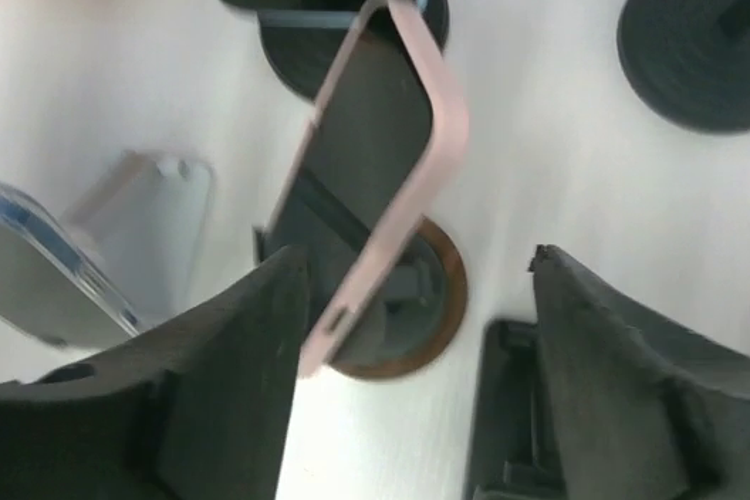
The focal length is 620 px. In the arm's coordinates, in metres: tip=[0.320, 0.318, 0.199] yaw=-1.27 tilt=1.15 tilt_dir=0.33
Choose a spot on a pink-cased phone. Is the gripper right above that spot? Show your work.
Pink-cased phone: at (439, 162)
Where the gripper would land: (444, 307)
Error right in the picture ≈ 0.005 m
Error up in the picture ≈ 0.029 m
Picture right, in the arm's axes = (cos(yaw), sin(yaw)) = (cos(-1.27), sin(-1.27)) = (0.296, -0.955)
Picture up, in the arm's axes = (-sin(yaw), cos(yaw)) = (0.955, 0.296)
Move = error right × picture right + error up × picture up = 0.005 × (0.296, -0.955) + 0.029 × (0.955, 0.296) = (0.029, 0.004) m
New position = tip + move = (0.320, 0.318) + (0.029, 0.004) = (0.349, 0.322) m
Length of the move = √(0.029² + 0.004²) = 0.029 m
Lined up (within 0.02 m)? 0.029 ≥ 0.02, so no
